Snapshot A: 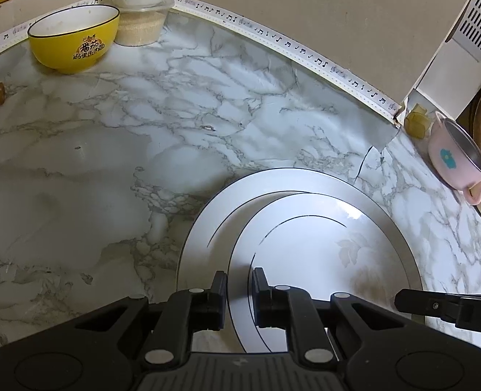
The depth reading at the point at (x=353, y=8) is 25.9 cm.
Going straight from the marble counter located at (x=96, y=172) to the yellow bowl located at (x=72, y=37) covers 17.8 cm.
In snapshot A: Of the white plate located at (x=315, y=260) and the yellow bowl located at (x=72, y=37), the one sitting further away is the yellow bowl.
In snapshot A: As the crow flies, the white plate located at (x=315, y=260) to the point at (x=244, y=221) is 6.1 cm.
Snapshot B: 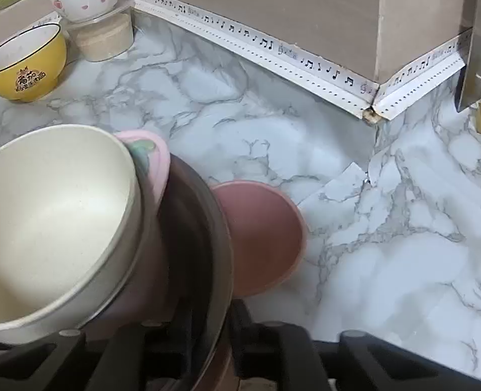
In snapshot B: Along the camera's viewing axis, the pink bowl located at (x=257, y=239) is 21.5 cm out.
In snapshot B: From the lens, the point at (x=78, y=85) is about 46.4 cm away.
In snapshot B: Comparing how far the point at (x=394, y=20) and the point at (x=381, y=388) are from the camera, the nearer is the point at (x=381, y=388).
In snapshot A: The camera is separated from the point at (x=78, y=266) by 17.5 cm.
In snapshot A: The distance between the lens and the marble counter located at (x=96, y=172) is 22.5 cm.
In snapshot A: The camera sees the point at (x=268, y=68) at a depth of 37.1 cm.
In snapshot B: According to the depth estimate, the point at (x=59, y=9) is 42.1 cm from the camera.
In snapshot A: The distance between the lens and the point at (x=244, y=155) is 27.9 cm.
